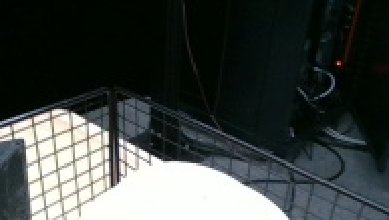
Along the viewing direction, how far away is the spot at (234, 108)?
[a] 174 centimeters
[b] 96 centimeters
a
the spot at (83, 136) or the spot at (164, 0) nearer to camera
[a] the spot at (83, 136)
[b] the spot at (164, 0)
a
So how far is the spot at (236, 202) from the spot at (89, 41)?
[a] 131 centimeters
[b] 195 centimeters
a
